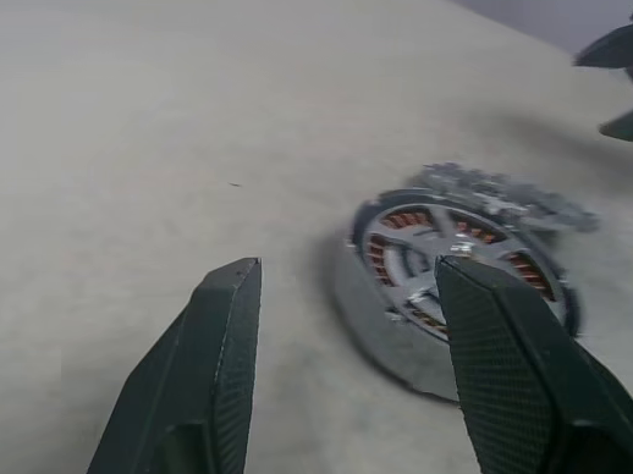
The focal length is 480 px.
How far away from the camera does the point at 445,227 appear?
0.627ft

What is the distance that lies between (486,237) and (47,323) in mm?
158

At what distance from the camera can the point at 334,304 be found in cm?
17.0

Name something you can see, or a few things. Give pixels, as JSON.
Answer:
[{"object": "silver spoked rotor", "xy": [457, 248]}]

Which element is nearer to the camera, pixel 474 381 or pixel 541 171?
pixel 474 381

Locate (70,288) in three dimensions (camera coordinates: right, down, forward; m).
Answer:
(-0.076, 0.016, 0.146)

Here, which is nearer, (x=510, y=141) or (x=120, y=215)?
(x=120, y=215)

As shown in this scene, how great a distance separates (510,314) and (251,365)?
0.053 meters

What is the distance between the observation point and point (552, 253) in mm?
227

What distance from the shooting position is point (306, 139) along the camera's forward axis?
25.7 centimetres

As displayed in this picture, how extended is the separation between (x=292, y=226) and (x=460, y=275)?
113 millimetres

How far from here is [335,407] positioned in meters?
0.138

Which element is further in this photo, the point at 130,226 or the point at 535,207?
the point at 535,207

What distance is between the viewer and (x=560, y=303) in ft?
0.556

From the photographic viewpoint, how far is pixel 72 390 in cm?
12.1

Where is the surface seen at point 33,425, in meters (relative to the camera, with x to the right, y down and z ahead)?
(-0.067, 0.045, 0.112)

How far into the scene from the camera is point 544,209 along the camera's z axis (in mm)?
226

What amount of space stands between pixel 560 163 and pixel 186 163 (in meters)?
0.236
